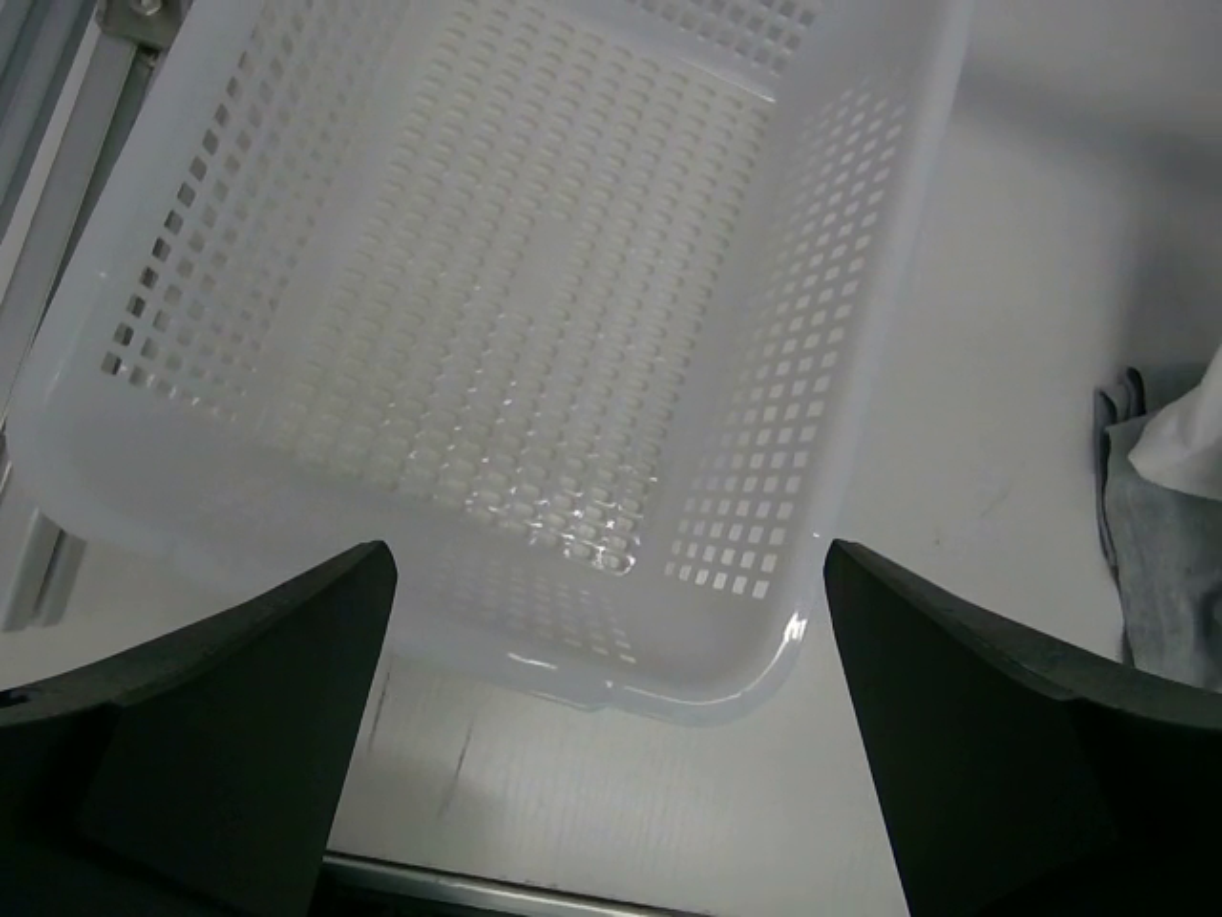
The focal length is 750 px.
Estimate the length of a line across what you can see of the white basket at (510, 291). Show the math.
Real size: about 26.4 cm
Edge pixels: (112, 181), (868, 377)
Size in pixels = sqrt((868 - 112)^2 + (377 - 181)^2) = 781 px
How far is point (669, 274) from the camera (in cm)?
37.4
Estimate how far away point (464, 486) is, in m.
0.345
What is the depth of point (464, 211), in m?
0.357
